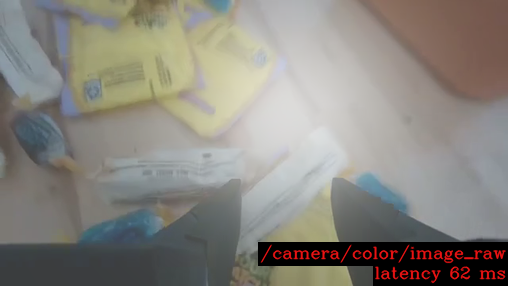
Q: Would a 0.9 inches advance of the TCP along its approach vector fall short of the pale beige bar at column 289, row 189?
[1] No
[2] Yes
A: [1]
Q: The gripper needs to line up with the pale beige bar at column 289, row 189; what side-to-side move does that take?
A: right 0.2 inches
